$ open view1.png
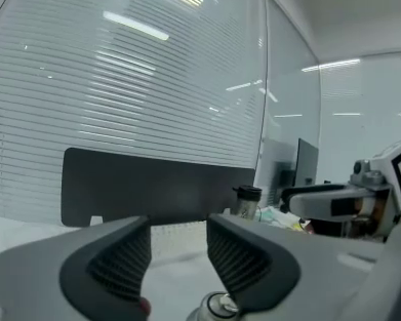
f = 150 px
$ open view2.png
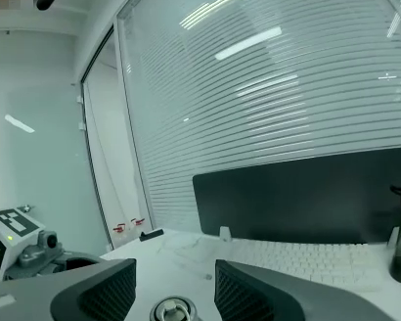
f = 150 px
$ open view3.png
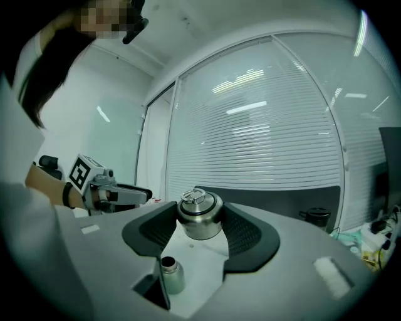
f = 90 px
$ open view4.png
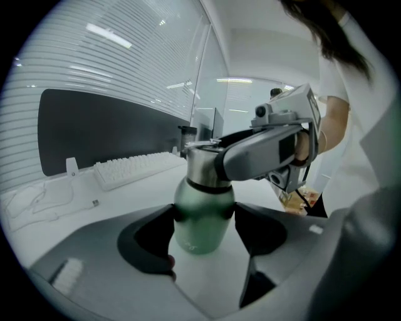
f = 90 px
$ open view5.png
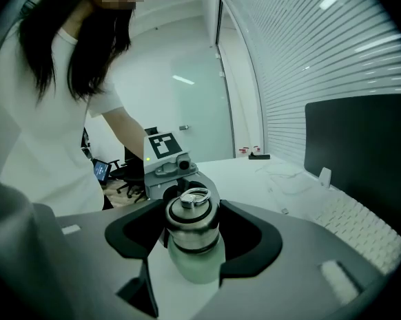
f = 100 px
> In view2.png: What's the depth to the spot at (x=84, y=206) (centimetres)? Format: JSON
{"estimate_cm": 110.4}
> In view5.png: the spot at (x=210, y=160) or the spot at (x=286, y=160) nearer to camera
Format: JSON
{"estimate": "spot at (x=286, y=160)"}
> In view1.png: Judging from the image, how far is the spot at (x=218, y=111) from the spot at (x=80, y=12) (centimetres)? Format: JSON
{"estimate_cm": 60.8}
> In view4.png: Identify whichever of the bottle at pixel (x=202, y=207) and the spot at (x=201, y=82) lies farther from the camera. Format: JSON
{"estimate": "spot at (x=201, y=82)"}
